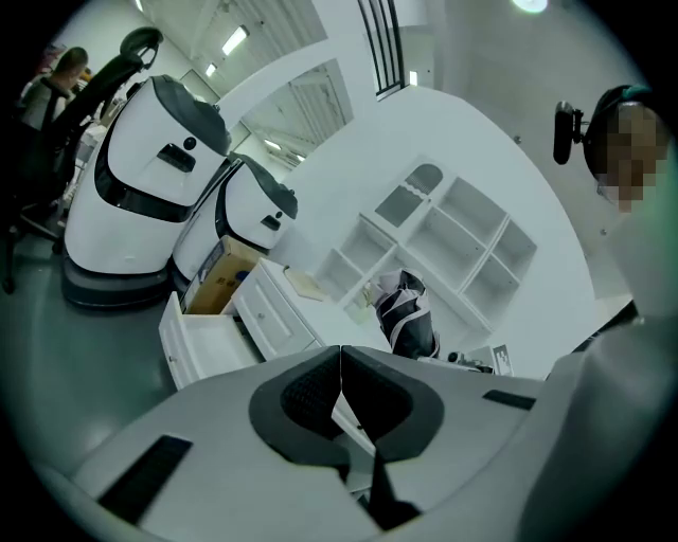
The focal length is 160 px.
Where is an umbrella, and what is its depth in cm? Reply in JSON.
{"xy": [408, 318], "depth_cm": 19.3}
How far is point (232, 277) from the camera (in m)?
0.723
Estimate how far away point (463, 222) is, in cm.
100.2
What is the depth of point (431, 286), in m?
0.951
